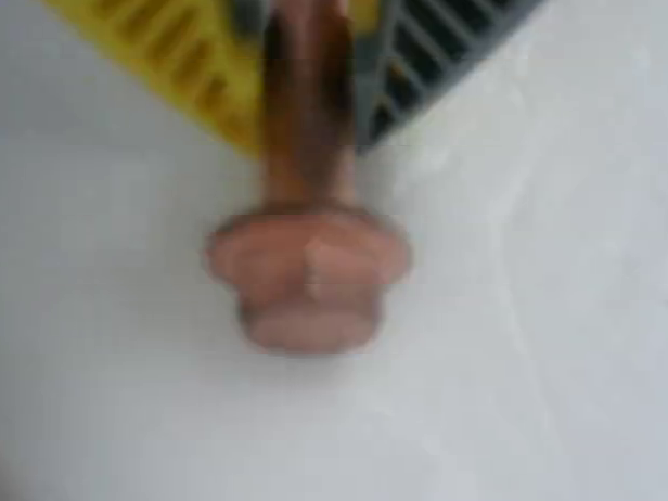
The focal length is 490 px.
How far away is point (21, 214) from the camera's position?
0.345 ft

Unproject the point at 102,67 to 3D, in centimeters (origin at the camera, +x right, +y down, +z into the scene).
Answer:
(-4.6, -3.7, 9.8)

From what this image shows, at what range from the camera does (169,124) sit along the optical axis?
0.334 feet

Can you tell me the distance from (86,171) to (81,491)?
8.3 cm

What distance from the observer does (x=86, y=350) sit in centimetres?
11.6

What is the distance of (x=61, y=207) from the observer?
0.105 meters

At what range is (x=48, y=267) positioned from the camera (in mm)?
109

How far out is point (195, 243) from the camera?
110 millimetres

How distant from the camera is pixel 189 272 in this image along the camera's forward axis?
11.2 centimetres

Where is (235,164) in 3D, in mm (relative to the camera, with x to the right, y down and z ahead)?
(-21, -19, 105)

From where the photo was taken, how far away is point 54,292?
0.364 feet
